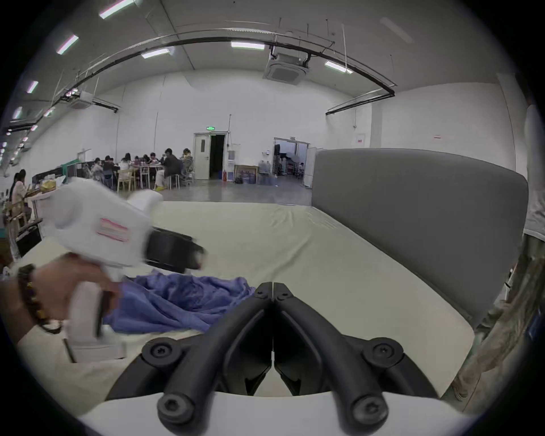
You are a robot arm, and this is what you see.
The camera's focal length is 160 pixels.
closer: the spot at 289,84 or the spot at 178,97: the spot at 178,97
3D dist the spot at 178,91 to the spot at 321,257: 27.9 ft
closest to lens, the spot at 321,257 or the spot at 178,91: the spot at 321,257
